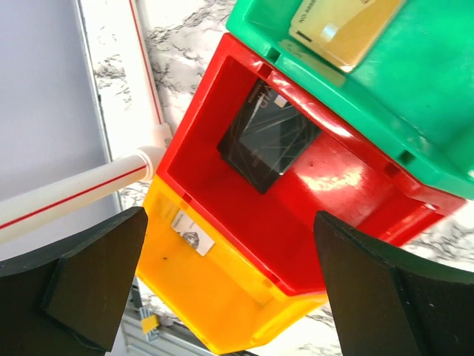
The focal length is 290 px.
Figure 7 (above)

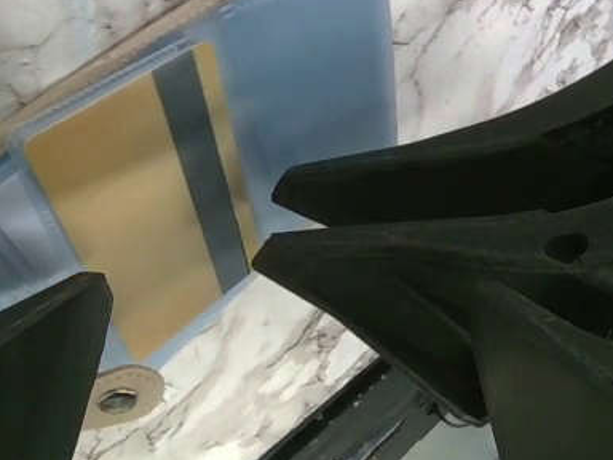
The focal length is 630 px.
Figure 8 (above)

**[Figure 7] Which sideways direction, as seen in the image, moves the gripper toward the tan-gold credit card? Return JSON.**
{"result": "right"}

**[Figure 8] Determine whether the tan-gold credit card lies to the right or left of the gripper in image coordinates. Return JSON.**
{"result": "left"}

